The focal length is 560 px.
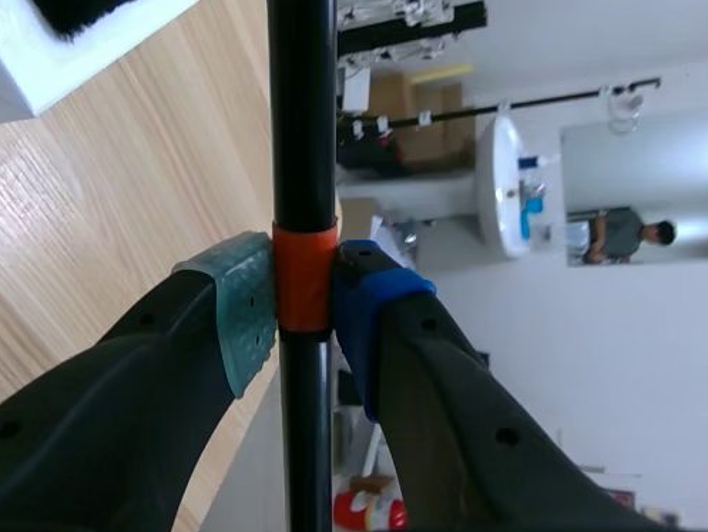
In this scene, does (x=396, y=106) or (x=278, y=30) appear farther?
(x=396, y=106)

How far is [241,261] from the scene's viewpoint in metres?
0.103

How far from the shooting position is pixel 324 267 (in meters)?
0.111

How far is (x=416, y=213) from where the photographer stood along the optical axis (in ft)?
7.644

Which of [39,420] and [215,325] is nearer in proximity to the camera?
[39,420]

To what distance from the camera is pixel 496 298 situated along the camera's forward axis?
2307 mm

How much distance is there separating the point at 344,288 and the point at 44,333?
0.948ft

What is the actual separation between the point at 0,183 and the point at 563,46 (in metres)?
2.085

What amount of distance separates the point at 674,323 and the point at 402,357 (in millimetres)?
2281

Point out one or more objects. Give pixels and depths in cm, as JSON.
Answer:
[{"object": "black rod", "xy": [302, 74], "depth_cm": 9.2}]

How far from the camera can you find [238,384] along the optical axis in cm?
10.6

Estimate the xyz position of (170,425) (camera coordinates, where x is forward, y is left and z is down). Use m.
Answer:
(0.080, 0.026, 0.023)

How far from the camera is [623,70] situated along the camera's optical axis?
2.135 metres

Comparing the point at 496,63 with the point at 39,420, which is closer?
the point at 39,420

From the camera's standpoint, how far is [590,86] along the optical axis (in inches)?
87.50

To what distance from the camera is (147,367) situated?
76 millimetres

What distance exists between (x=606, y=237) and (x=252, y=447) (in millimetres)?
1600

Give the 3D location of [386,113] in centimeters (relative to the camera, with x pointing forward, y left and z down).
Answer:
(207.8, -12.3, -57.4)
